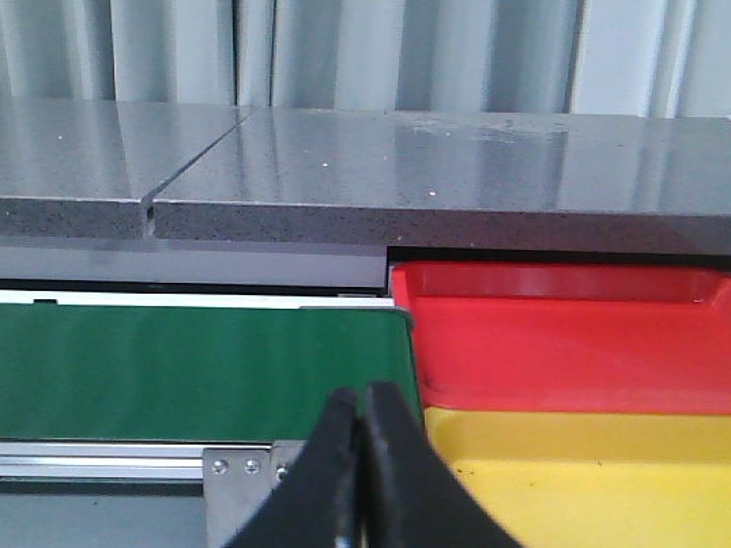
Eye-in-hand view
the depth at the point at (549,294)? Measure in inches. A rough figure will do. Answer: ~25 inches
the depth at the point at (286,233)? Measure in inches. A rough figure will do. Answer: ~24 inches
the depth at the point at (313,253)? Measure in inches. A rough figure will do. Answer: ~25 inches
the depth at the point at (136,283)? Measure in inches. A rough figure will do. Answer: ~26 inches
